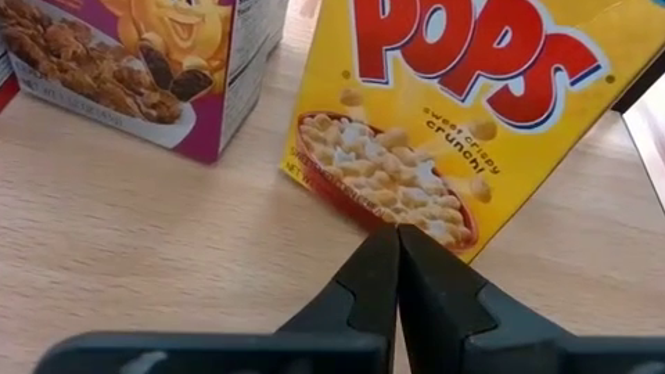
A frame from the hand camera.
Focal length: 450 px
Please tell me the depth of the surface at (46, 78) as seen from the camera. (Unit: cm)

15.3

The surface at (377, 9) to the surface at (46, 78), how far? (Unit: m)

0.114

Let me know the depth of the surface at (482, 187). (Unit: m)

0.125

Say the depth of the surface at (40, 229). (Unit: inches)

5.4

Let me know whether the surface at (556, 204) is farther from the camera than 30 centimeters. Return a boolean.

False

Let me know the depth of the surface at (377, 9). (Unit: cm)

11.1

